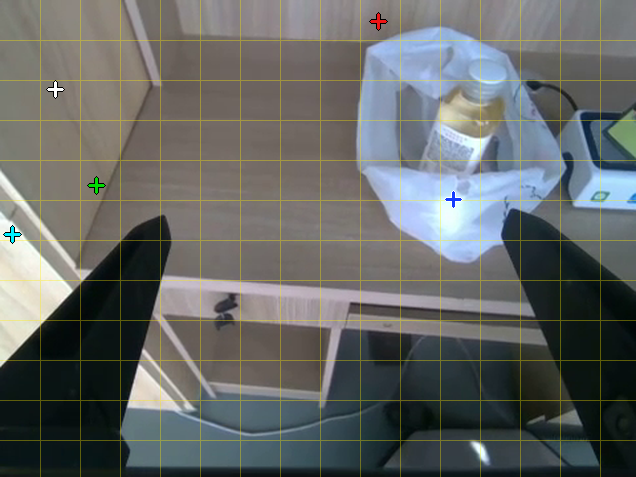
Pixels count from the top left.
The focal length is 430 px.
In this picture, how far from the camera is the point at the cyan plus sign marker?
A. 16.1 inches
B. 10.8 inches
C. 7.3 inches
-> A.
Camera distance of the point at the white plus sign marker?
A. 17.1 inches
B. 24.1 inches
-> A.
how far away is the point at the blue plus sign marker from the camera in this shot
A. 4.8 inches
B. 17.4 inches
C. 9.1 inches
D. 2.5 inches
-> B.
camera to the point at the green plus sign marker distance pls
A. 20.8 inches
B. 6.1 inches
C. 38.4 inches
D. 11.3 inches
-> A.
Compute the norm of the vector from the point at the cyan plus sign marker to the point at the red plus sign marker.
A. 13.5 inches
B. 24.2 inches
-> B.
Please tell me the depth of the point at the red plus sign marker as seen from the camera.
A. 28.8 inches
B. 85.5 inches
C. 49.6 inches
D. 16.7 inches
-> A.
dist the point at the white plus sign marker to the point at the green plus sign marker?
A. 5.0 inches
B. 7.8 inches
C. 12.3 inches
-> A.
